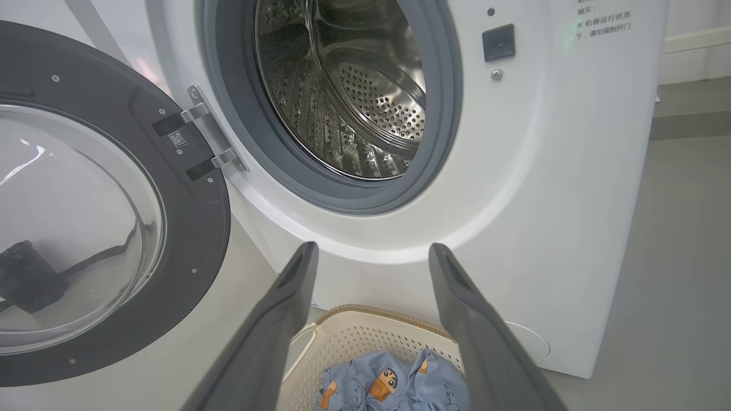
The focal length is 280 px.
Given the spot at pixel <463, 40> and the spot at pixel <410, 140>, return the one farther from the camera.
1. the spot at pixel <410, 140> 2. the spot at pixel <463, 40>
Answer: 1
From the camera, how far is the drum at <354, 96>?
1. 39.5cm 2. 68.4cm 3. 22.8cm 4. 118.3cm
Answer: 2
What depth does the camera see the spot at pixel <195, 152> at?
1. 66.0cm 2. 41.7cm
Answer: 2
